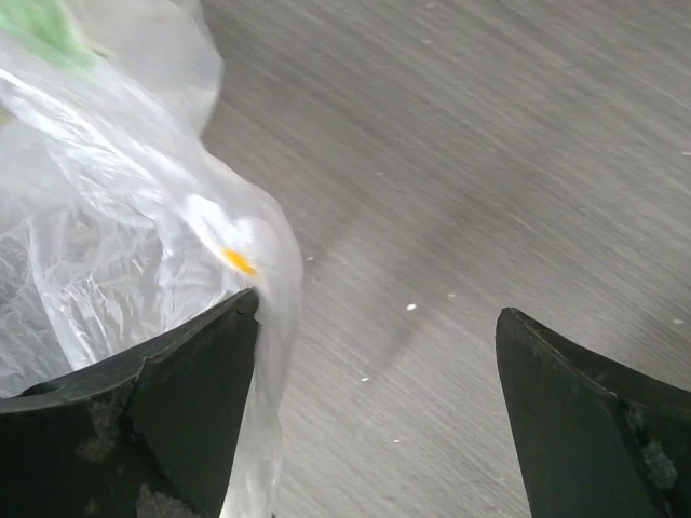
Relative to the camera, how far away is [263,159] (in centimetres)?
34.9

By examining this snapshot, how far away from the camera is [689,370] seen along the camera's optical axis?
284 mm

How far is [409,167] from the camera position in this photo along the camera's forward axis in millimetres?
324

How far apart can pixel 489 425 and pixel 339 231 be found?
0.564ft

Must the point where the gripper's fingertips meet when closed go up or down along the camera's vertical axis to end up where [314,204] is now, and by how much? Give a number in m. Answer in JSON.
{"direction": "up", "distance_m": 0.057}

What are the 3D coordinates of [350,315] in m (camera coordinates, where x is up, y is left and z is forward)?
(-0.041, -0.004, 0.337)

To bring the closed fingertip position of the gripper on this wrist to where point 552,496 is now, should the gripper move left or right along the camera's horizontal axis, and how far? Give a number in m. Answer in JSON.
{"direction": "right", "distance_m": 0.036}

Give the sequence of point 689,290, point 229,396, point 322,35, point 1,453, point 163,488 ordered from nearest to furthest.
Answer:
point 1,453
point 163,488
point 229,396
point 689,290
point 322,35

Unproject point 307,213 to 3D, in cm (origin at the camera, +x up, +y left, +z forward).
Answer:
(3.3, 2.7, 34.3)

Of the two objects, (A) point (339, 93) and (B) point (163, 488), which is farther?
(A) point (339, 93)

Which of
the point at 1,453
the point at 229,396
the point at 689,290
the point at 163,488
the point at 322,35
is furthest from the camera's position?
the point at 322,35

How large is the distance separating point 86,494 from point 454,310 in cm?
27.5

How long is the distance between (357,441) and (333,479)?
3.5 centimetres

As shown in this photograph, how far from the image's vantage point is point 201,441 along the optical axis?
4.18 inches

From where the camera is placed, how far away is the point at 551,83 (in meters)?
0.30

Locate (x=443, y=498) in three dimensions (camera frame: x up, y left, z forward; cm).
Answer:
(-17.0, -7.0, 32.4)

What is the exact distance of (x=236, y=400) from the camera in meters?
0.13

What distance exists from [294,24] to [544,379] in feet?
1.05

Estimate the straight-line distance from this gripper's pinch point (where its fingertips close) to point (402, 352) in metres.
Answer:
0.19

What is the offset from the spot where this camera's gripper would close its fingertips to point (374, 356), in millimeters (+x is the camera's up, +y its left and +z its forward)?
(-53, -12, 184)

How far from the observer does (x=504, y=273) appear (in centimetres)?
31.1

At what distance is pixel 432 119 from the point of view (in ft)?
1.05

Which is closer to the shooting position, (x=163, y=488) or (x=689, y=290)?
(x=163, y=488)

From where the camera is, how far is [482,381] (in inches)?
12.45

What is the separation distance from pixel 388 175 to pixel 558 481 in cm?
25.8

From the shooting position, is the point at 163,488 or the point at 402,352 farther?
the point at 402,352
